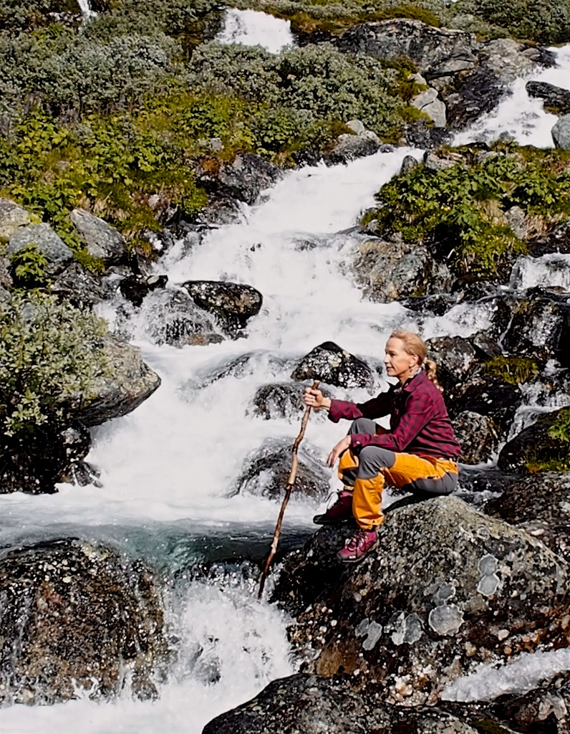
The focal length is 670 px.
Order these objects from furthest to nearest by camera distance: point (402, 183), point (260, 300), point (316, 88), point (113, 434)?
point (316, 88), point (402, 183), point (260, 300), point (113, 434)

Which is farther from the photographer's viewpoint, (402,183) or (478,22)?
(478,22)

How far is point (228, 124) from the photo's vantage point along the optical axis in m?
22.5

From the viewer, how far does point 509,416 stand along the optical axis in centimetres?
1191

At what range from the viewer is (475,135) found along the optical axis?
1029 inches

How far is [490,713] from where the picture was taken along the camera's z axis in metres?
5.05

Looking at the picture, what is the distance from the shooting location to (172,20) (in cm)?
3341

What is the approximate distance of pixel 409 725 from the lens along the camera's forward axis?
4543 mm

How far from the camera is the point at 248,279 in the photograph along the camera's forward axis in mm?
17438

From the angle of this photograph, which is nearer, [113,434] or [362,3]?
[113,434]

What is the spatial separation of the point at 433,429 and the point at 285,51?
1051 inches

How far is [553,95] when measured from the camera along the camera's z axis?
28.1m

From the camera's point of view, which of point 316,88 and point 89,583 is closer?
point 89,583

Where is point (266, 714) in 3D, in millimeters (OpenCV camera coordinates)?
(-126, 2389, 4621)

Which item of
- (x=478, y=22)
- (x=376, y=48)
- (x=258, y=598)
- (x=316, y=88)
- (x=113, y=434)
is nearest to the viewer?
(x=258, y=598)

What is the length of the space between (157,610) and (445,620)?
9.11 feet

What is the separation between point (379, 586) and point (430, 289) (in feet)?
38.9

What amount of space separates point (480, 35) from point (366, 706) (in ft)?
130

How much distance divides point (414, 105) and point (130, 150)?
545 inches

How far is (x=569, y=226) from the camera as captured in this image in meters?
18.1

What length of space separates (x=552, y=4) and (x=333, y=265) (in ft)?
107

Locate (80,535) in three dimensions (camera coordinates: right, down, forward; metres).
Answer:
(-2.26, 1.86, 7.42)

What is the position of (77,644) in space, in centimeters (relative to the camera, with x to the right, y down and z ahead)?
(-186, 248, 601)
